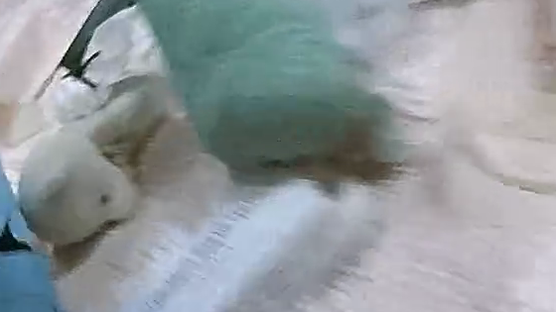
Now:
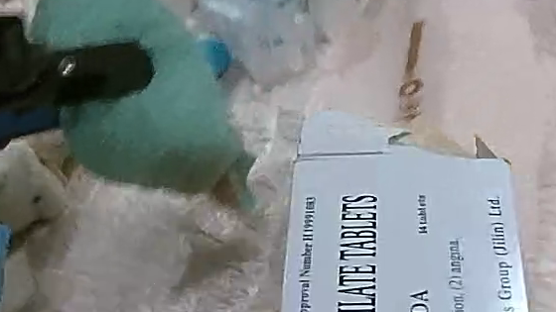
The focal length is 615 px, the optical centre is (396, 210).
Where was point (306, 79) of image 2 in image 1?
[416, 51]
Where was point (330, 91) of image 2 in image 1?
[449, 63]
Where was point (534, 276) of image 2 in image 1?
out of view
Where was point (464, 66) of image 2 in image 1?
out of view
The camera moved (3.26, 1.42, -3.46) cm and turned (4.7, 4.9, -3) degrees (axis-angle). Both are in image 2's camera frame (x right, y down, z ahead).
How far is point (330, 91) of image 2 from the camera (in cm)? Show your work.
Same point in image 1: (449, 63)
Lens distortion: small
Without the rotation = (449, 63) rotated by (-4.7, -4.9, 3) degrees = (402, 117)
Shift in x = 402 - 330 = 72 px
Pixels from centre = 402 - 396 = 6 px
Depth = (focal length · move right - pixels from centre · move ahead) / shift = (615 · 3.26 - 6 · (-3.46)) / 72 = (2004.9 - (-20.76)) / 72 = 2025.66 / 72 = 28.1 cm
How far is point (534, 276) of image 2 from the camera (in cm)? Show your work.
Same point in image 1: out of view, so can't triangulate
Estimated depth ≈ 17.7 cm
